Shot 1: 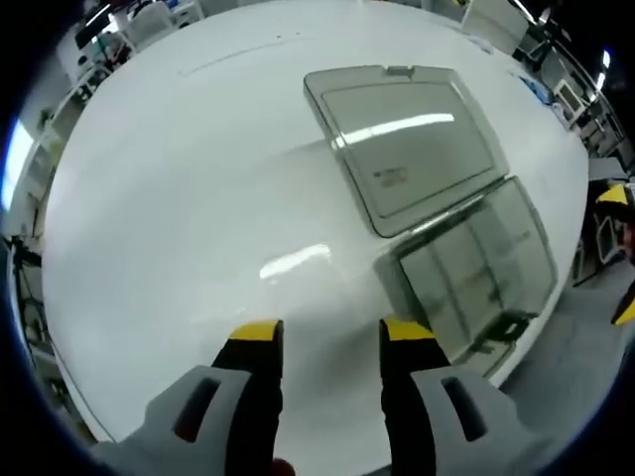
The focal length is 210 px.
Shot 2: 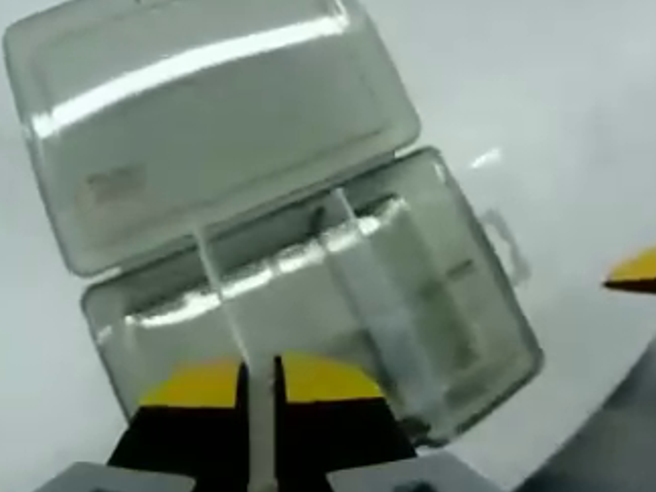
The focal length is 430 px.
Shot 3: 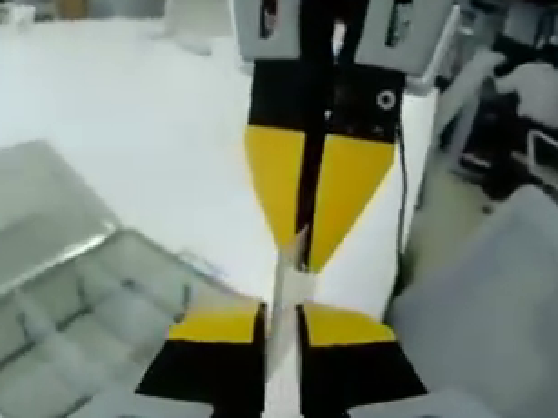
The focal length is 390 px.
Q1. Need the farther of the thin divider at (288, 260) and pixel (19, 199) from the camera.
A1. pixel (19, 199)

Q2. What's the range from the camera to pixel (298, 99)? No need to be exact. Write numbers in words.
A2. twelve centimetres

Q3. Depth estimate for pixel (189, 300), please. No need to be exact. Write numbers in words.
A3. twenty-seven centimetres

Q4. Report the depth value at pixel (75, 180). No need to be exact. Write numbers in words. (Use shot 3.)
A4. twenty-nine centimetres

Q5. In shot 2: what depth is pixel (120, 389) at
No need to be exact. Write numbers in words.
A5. fourteen centimetres

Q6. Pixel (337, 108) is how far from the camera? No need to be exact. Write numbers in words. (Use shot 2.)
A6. nineteen centimetres

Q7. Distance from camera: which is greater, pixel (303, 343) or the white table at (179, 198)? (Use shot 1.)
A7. the white table at (179, 198)

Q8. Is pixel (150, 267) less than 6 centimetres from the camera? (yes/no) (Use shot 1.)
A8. no

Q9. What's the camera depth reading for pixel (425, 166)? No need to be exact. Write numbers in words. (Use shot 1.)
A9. thirteen centimetres

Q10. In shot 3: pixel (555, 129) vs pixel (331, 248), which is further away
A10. pixel (555, 129)

